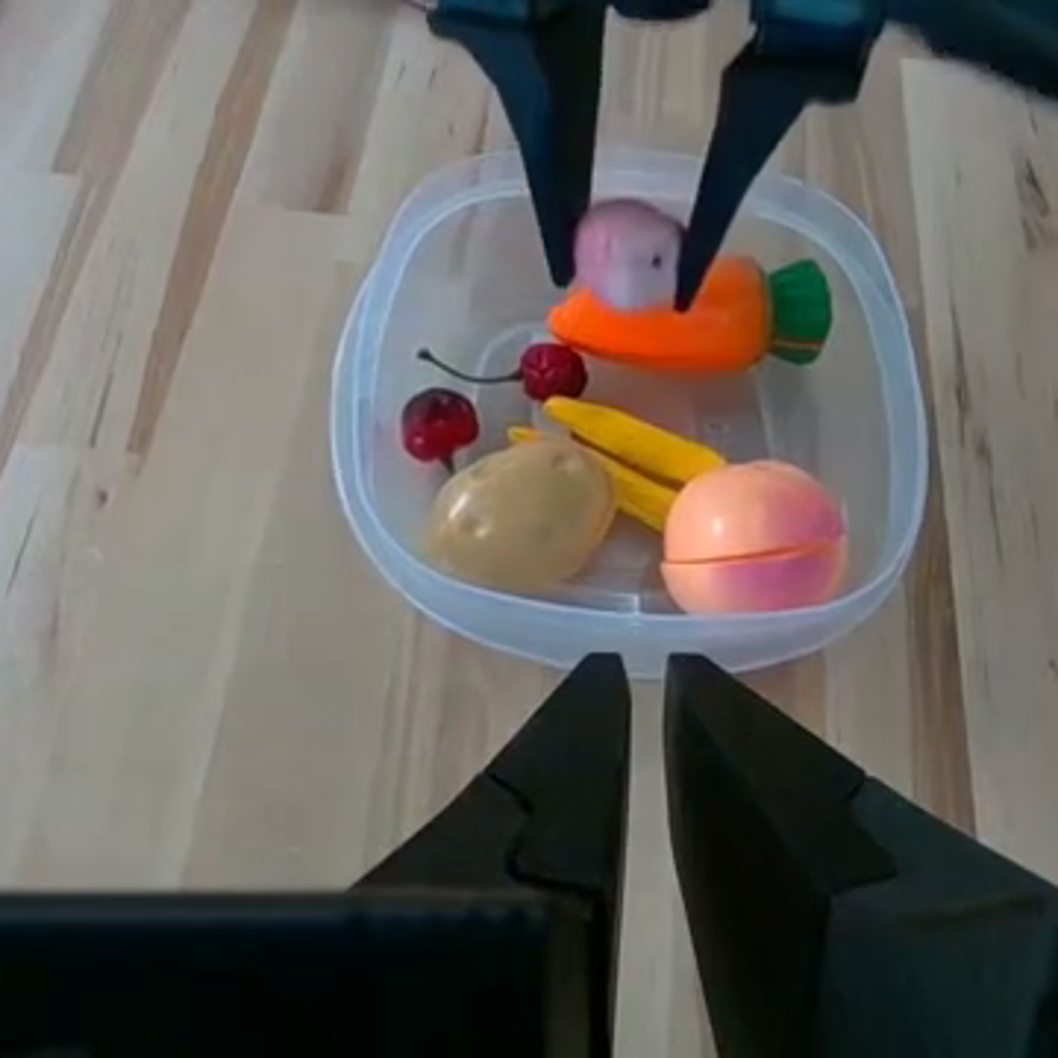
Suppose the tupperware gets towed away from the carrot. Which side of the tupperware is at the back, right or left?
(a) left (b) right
b
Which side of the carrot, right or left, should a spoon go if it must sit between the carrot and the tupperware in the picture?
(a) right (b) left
b
